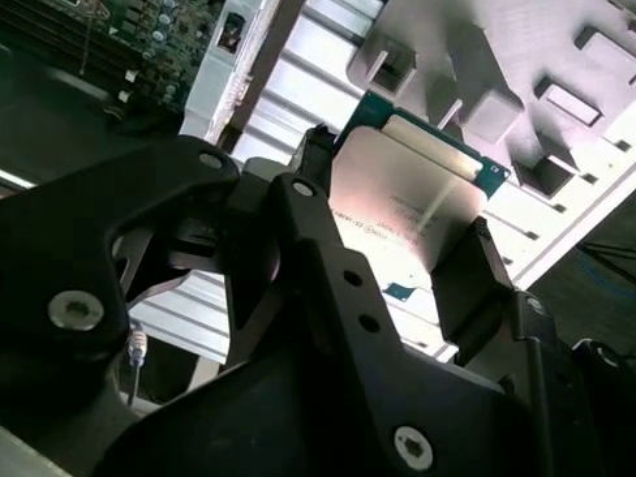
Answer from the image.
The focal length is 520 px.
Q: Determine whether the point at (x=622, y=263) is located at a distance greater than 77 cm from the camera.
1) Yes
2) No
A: 1
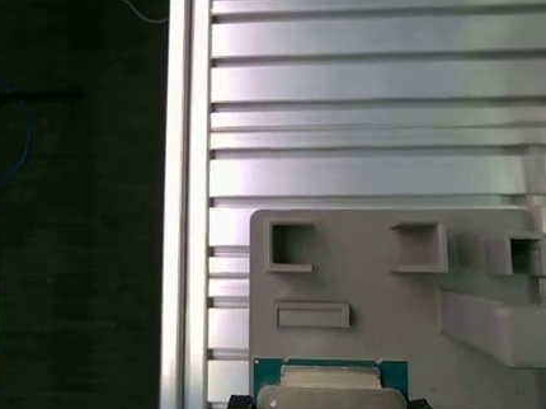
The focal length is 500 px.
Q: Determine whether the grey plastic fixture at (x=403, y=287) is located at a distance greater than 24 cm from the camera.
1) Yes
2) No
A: 1
